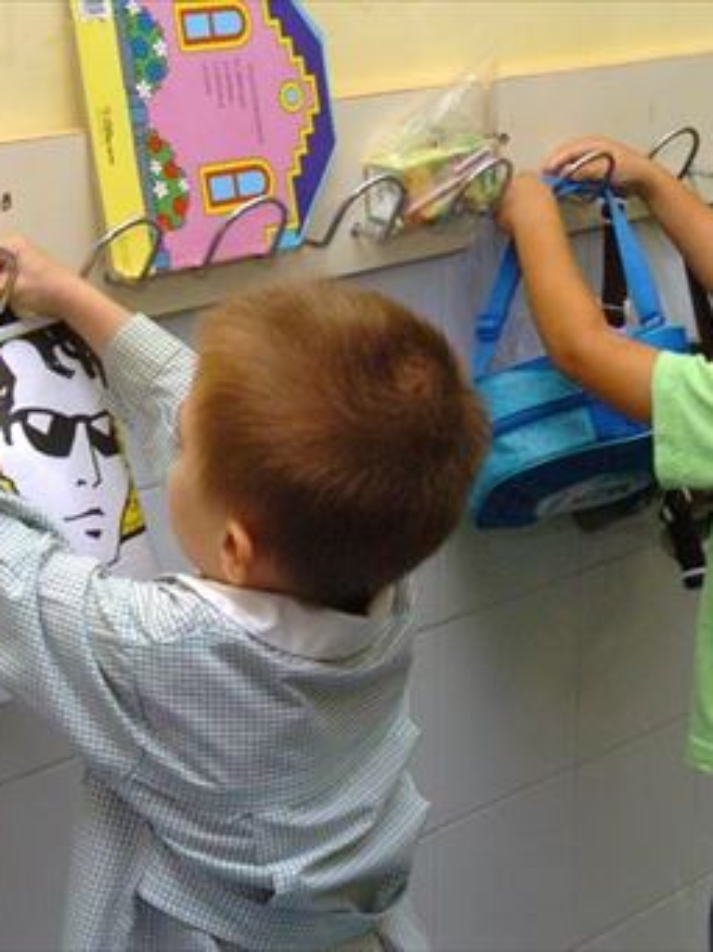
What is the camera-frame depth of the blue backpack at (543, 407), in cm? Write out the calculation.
Edges: (580, 182), (580, 513)
Real size across the view ≈ 26.9 cm
Apparent size = 513 − 182 = 331 px
Focal length ≈ 2060 px
Depth = focal length × real size / apparent size = 2060 × 26.9 / 331 = 167.4 cm
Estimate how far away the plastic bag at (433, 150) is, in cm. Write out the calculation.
Edges: (489, 76), (363, 228)
Real size across the view ≈ 15.8 cm
Apparent size = √((489 − 363)² + (228 − 76)²) = 197 px
Depth = focal length × real size / apparent size = 2060 × 15.8 / 197 = 165.2 cm
